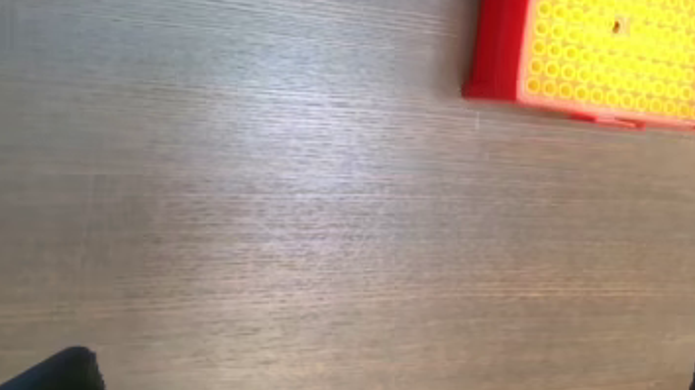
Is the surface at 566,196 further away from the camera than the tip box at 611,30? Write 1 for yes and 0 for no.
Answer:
1
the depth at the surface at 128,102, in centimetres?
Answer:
about 30.7 centimetres
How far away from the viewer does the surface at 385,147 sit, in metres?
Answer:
about 0.350 metres
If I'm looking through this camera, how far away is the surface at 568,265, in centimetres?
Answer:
about 39.8 centimetres
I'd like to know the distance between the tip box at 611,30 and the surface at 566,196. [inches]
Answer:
about 4.5 inches
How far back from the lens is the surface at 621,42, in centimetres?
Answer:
about 31.6 centimetres
